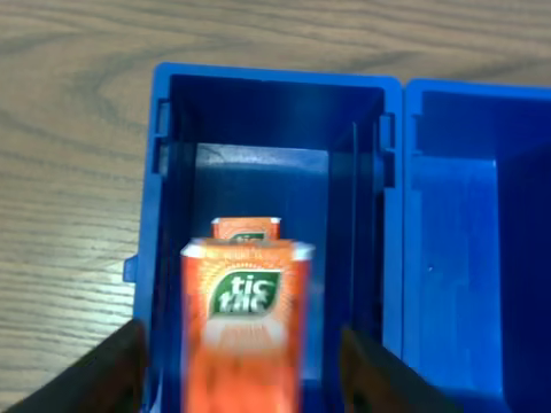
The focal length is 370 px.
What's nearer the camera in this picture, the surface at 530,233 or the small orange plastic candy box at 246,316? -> the small orange plastic candy box at 246,316
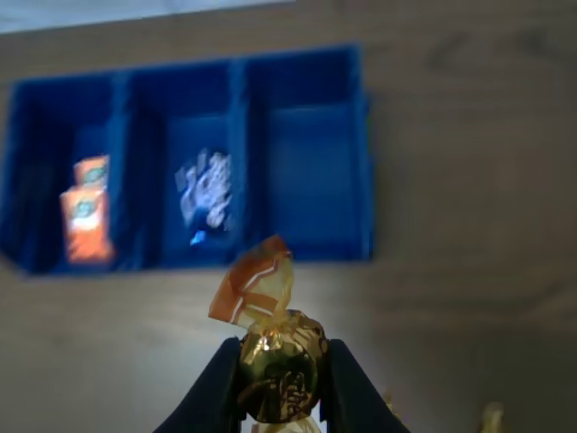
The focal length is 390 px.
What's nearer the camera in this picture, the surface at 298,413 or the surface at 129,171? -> the surface at 298,413
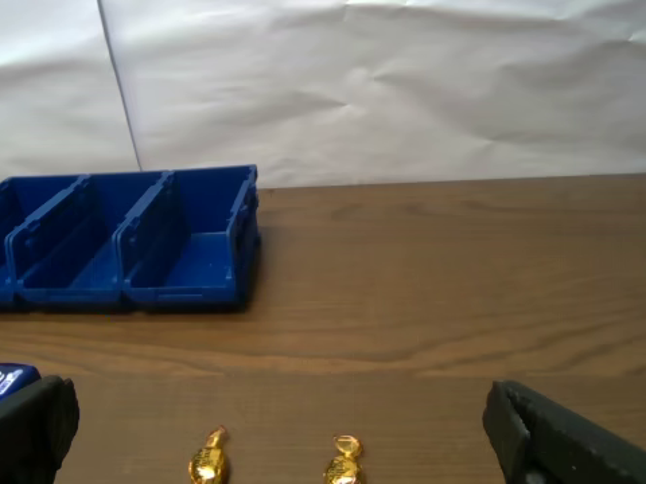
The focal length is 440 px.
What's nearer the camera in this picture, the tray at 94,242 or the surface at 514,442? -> the surface at 514,442
